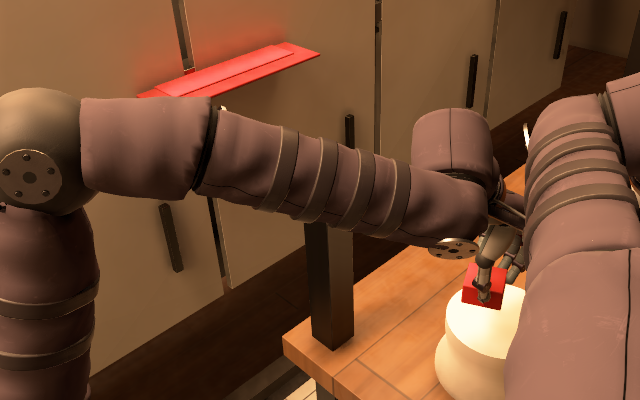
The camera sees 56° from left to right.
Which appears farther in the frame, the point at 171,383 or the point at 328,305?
the point at 171,383

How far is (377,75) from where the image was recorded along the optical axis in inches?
65.57

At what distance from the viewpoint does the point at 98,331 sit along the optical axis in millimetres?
1317

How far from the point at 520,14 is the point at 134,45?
4.657 feet

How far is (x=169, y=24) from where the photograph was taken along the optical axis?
3.784 ft

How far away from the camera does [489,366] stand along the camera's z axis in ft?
2.67

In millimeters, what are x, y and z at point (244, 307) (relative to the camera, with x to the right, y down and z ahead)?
(-280, 399, 2254)

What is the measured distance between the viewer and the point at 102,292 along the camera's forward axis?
4.216 ft

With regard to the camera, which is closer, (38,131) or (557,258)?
(557,258)

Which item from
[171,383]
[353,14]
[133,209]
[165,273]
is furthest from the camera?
[171,383]

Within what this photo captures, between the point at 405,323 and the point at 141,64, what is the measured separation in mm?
678

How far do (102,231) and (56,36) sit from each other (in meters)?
0.40

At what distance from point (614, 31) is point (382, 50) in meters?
3.09

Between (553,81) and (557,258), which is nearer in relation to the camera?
(557,258)

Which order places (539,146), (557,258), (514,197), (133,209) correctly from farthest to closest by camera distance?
(133,209)
(514,197)
(539,146)
(557,258)

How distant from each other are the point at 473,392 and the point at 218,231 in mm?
805

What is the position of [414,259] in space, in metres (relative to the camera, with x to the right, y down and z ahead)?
(0.177, 0.111, 1.137)

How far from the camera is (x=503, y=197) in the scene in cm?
64.3

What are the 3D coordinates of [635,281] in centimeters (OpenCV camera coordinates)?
(12.6, 3.3, 24.3)

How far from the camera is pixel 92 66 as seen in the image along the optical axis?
3.543 feet

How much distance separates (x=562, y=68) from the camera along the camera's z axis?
2442 millimetres

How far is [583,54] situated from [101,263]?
3828mm

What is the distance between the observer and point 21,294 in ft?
1.52
